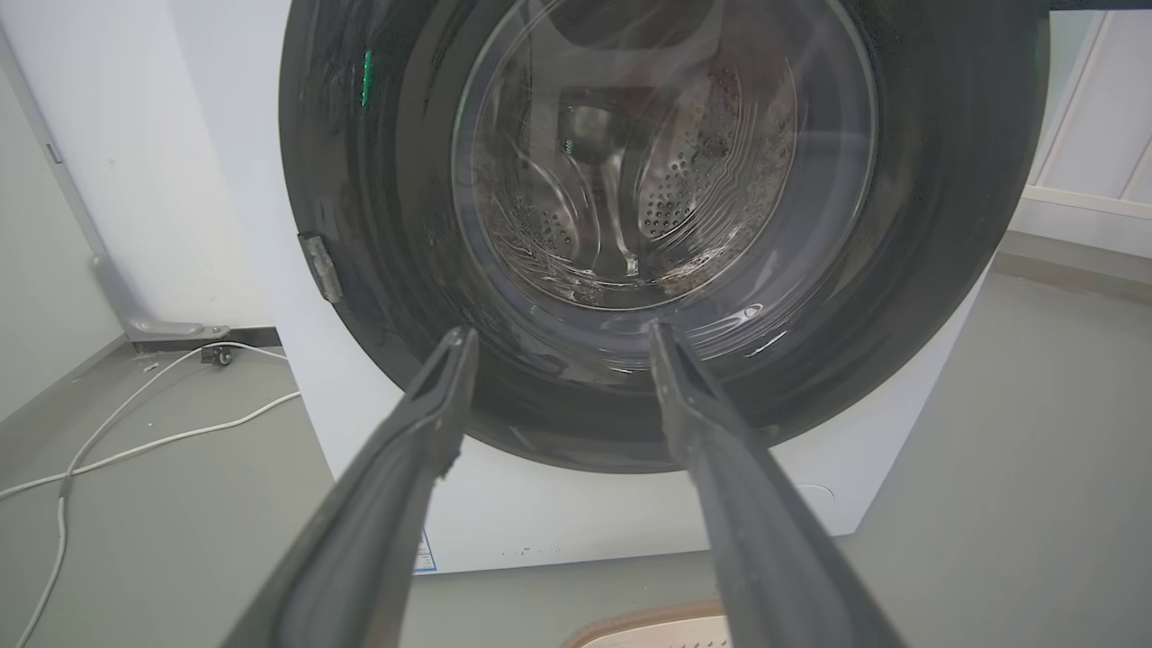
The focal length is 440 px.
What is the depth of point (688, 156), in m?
0.365
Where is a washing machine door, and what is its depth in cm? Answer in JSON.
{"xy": [917, 225], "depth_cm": 31.5}
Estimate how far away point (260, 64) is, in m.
0.261
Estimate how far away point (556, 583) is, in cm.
54.0
